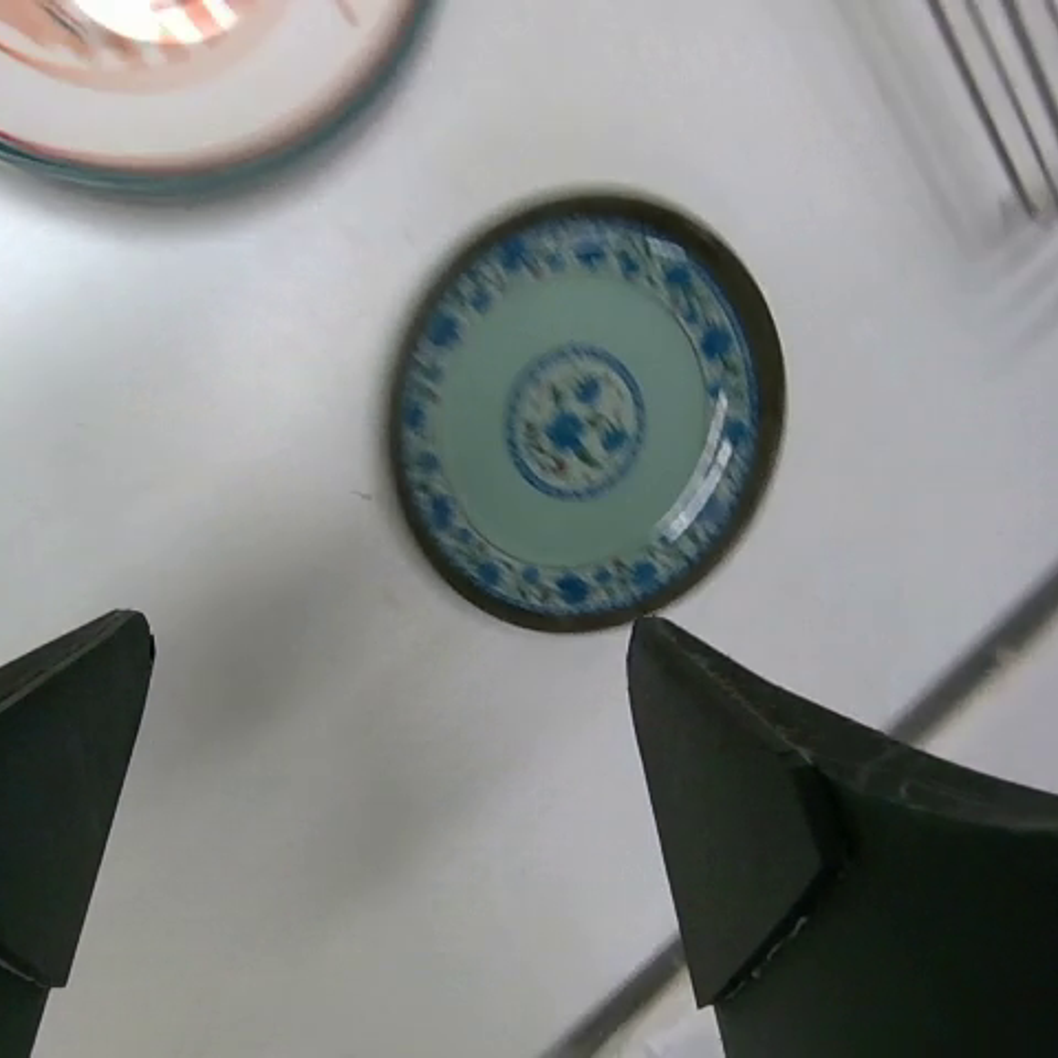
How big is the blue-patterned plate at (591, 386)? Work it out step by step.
Real size ≈ 15.1 cm
Edges: (587, 197), (587, 629)
Size in pixels = 629 - 197 = 432 px
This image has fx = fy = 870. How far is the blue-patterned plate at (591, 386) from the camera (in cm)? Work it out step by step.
Depth = focal length * real size / size in pixels = 870 * 15.1 / 432 = 30.4 cm
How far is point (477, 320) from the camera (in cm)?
29.0
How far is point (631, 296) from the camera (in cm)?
30.3
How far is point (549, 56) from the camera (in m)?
0.283
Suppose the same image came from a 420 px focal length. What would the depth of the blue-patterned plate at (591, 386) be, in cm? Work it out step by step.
Depth = focal length * real size / size in pixels = 420 * 15.1 / 432 = 14.7 cm
